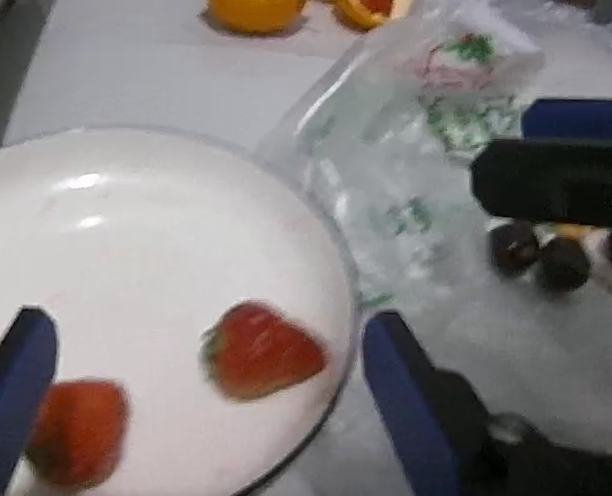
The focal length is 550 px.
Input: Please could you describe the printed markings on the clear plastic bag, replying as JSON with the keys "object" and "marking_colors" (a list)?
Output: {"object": "clear plastic bag", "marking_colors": ["green", "red"]}
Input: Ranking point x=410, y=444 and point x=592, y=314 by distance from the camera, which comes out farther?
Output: point x=592, y=314
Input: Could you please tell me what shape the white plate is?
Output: Round
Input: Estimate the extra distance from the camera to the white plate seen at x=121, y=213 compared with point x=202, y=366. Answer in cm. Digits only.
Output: 4.5
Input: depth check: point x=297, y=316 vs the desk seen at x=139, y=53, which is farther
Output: desk seen at x=139, y=53
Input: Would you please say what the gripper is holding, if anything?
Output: The gripper does not appear to be holding anything.
